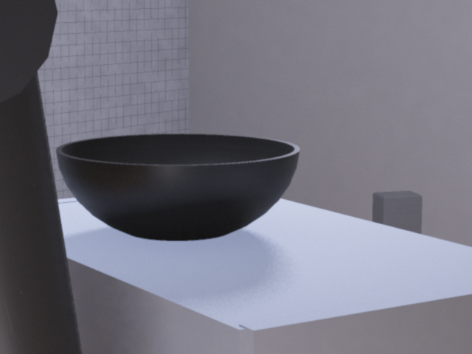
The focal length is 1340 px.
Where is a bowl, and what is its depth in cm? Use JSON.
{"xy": [178, 188], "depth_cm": 70.8}
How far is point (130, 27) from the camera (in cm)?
430.6
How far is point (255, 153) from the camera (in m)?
0.821
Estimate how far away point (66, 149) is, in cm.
78.4
